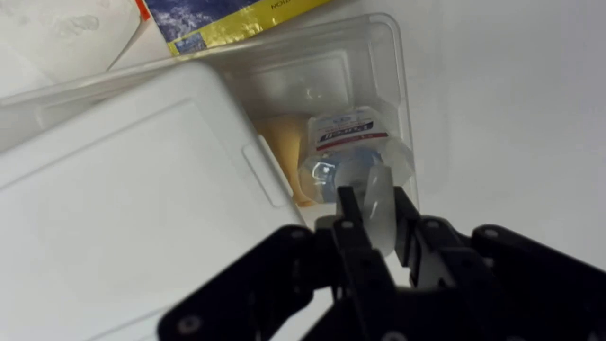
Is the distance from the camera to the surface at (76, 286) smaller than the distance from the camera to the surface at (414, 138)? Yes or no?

yes

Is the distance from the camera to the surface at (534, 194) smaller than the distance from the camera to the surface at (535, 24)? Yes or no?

no

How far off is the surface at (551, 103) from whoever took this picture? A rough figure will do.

roughly 402 mm

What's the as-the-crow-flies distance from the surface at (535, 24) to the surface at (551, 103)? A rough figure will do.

roughly 92 mm

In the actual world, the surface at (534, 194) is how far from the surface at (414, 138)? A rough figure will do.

roughly 180 mm

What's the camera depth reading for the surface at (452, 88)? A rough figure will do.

roughly 388 mm

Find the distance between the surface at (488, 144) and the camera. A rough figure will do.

roughly 415 mm

